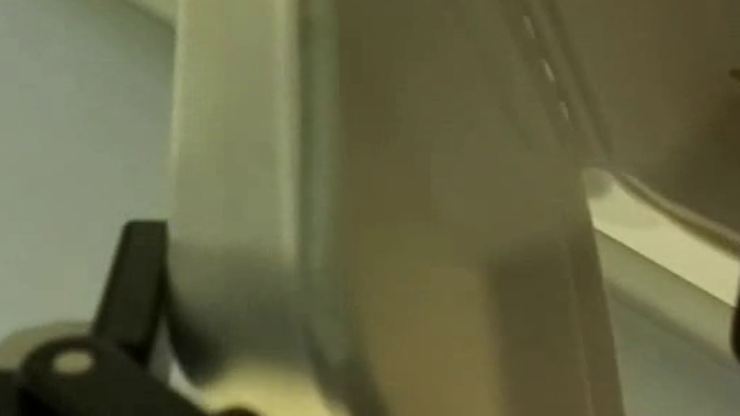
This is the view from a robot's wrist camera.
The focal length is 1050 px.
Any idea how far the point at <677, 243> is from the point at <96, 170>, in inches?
17.6 inches
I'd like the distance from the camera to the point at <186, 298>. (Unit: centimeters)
14.0 centimeters
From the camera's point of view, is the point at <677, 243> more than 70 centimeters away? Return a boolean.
False
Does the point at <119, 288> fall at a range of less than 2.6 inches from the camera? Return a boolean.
False
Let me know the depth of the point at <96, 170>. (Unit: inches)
30.3 inches
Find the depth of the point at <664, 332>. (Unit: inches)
23.8 inches
